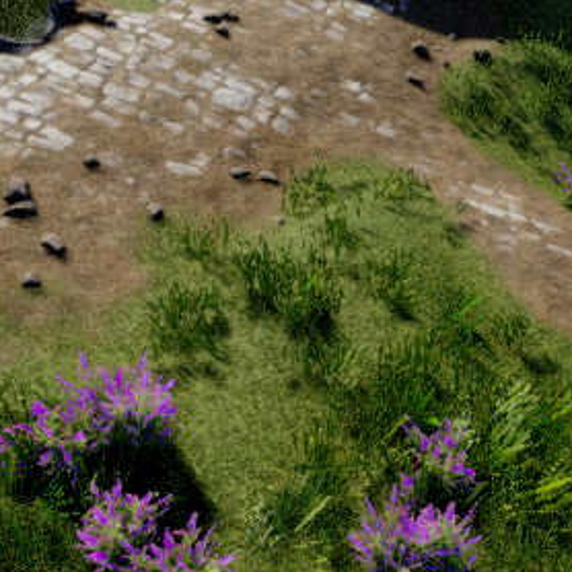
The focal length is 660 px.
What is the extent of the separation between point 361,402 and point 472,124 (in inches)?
262

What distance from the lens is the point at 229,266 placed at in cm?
681

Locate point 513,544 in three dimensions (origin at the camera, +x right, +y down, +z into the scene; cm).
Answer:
(161, 183, 435)

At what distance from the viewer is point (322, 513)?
15.4 feet

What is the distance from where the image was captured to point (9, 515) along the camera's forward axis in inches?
174

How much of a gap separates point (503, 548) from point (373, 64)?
27.3 feet

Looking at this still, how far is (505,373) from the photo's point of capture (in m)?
5.87

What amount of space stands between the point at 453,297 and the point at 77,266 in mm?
3634

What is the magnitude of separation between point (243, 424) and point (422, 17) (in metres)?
9.52

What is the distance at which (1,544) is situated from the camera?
421 centimetres

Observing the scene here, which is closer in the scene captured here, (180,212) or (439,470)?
(439,470)

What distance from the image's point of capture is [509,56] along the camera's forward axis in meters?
11.6

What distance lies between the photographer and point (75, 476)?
14.8 ft

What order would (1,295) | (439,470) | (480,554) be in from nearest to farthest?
(480,554) < (439,470) < (1,295)

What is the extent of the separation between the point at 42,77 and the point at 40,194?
2168 mm

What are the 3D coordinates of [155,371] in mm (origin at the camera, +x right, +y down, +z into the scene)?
(-1033, 729, 5669)

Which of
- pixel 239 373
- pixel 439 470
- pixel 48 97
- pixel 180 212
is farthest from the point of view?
pixel 48 97

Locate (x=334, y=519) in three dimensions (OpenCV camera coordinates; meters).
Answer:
(0.37, 1.70, 4.65)

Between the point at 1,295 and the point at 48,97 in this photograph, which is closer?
the point at 1,295

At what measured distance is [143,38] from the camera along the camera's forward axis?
31.9 feet

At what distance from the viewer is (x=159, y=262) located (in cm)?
684

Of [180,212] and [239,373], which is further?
[180,212]

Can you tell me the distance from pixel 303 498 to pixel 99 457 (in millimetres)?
1444
